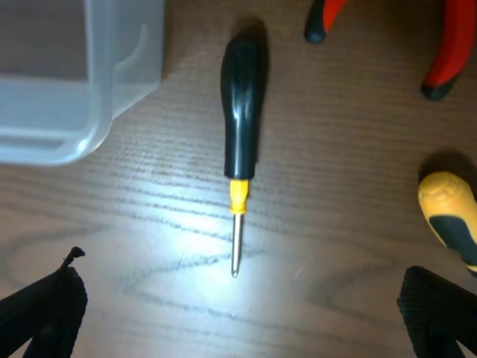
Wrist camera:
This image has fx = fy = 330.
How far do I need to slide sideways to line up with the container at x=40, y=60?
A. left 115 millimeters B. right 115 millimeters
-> A
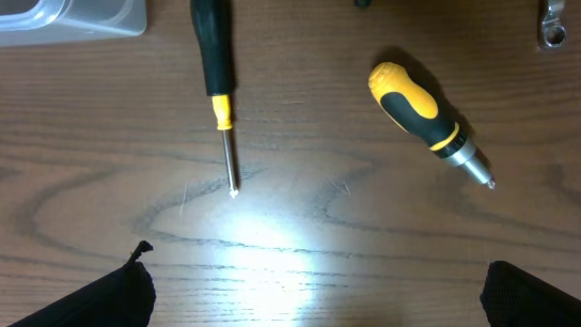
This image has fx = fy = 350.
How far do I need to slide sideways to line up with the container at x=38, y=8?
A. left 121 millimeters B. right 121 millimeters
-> A
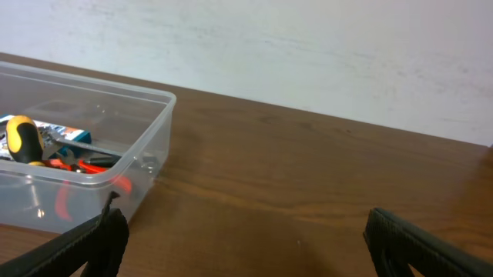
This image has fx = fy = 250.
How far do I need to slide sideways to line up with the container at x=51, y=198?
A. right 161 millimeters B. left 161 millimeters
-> B
